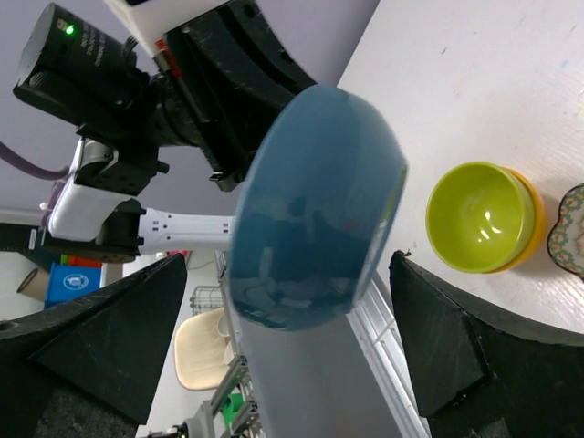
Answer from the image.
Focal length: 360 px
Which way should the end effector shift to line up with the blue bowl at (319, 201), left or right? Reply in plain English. In the photo, the blue bowl at (319, 201) is found to the right of the gripper.
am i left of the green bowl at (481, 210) Yes
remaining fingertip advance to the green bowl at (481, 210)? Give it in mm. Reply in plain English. In the pointing direction, the distance still to close between the jaws and the green bowl at (481, 210) is 177 mm.
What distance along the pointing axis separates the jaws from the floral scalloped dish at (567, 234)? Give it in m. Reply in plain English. Along the tool axis, the floral scalloped dish at (567, 234) sits beyond the tool tip by 0.119 m.
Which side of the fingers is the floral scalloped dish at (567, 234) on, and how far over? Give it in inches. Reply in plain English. The horizontal offset in the image from the tool tip to the floral scalloped dish at (567, 234) is 9.9 in right.
